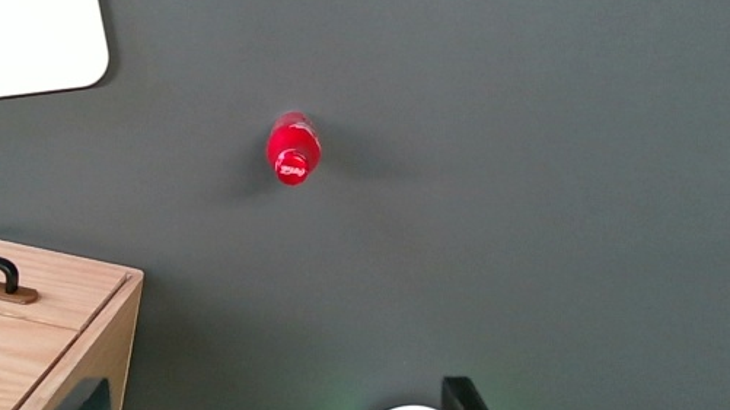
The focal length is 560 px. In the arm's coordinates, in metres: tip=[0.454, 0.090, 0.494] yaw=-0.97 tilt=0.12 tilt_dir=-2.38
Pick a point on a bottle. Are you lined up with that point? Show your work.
Bottle: pixel (293, 149)
Going straight down, the gripper lands at: (287, 160)
Error right in the image ≈ 0.006 m
Error up in the image ≈ 0.008 m
Image right, in the arm's axes = (cos(yaw), sin(yaw)) = (cos(-0.97), sin(-0.97)) = (0.565, -0.825)
Image up, in the arm's axes = (-sin(yaw), cos(yaw)) = (0.825, 0.565)
Move = error right × image right + error up × image up = 0.006 × (0.565, -0.825) + 0.008 × (0.825, 0.565) = (0.010, 0.000) m
New position = tip + move = (0.454, 0.090) + (0.010, 0.000) = (0.464, 0.090) m
Distance to move = √(0.010² + 0.000²) = 0.010 m
Lined up (within 0.02 m)? 0.010 < 0.02, so yes
